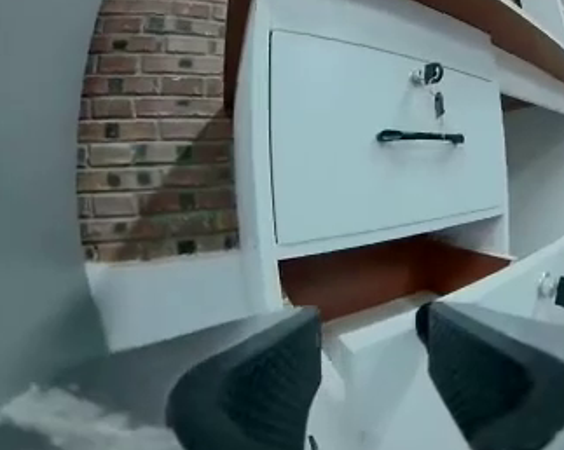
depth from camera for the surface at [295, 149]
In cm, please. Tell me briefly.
Roughly 20.0 cm from the viewpoint.

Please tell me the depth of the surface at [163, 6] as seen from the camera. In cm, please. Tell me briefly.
The surface at [163, 6] sits about 59.6 cm away.

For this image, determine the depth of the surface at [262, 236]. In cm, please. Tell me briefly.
It's about 20.5 cm away.

